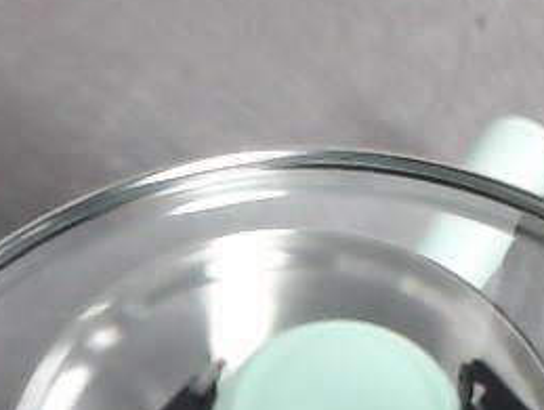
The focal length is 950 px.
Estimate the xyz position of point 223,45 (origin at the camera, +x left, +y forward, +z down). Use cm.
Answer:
(2.6, 51.1, -8.6)

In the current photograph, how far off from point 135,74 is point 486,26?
0.642 feet

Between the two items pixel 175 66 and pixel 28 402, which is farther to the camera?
pixel 175 66

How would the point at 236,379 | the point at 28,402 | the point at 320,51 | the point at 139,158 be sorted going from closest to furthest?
the point at 236,379 < the point at 28,402 < the point at 139,158 < the point at 320,51

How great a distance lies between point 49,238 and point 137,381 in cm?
3.0

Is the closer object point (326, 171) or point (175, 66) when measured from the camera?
point (326, 171)

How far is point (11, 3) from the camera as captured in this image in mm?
517

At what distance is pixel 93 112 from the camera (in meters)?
0.485

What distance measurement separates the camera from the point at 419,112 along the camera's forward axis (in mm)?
494

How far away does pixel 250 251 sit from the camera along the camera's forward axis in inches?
7.06

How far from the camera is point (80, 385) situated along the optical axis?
6.80 inches

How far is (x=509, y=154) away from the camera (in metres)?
0.338

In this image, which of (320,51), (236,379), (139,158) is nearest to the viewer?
(236,379)

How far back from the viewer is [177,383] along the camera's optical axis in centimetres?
17.1

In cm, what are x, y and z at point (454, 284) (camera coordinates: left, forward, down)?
(-3.4, 17.5, 1.5)

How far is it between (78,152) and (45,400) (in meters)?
0.311

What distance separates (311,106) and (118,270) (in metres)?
0.322

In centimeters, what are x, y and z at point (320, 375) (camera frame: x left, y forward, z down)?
(-0.5, 10.3, 1.8)

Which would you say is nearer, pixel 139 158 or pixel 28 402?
pixel 28 402

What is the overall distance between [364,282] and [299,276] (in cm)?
1.2

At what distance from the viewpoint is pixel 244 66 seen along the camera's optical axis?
505 mm

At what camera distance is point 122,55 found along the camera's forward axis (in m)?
0.504

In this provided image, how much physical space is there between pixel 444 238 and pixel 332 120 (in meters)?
0.316
